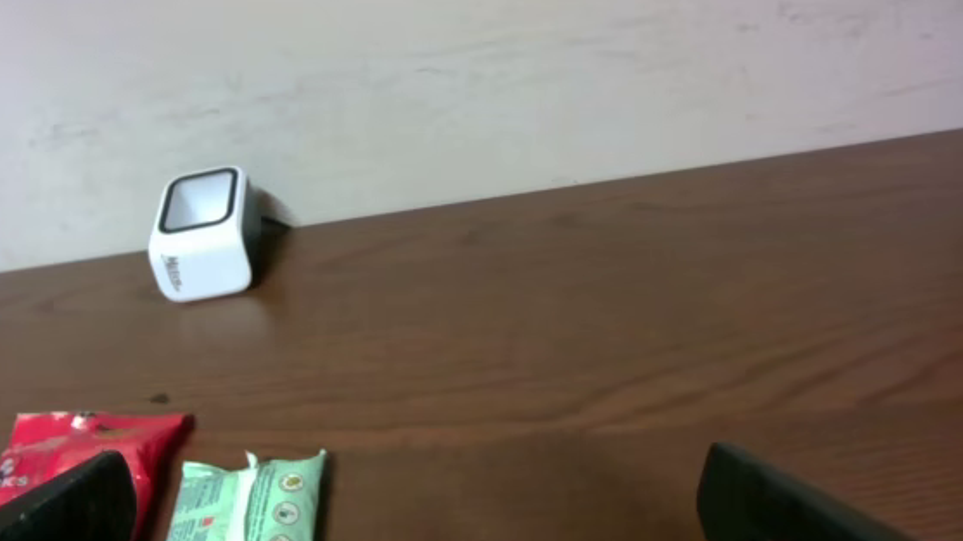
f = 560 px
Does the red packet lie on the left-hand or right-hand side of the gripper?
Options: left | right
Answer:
left
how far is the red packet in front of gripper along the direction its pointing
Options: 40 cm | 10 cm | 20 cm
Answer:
20 cm
